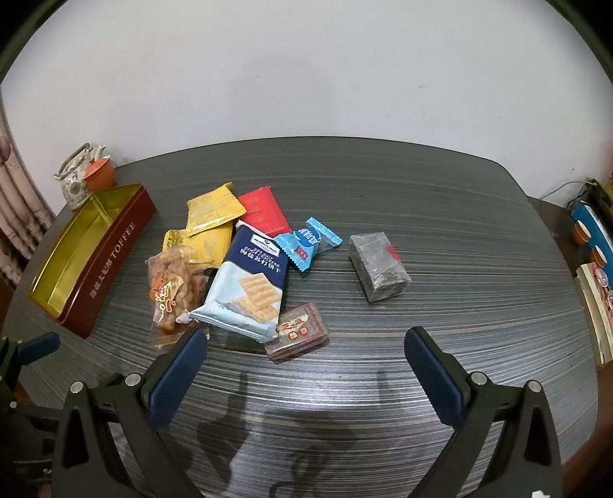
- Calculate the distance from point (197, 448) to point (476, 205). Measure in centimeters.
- 45.2 cm
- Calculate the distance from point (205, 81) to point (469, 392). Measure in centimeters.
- 54.3 cm
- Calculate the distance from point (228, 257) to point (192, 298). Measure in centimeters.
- 4.8 cm
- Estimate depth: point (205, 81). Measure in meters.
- 0.335 m
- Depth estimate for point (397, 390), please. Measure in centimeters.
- 15.5 cm
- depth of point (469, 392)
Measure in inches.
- 2.1 in
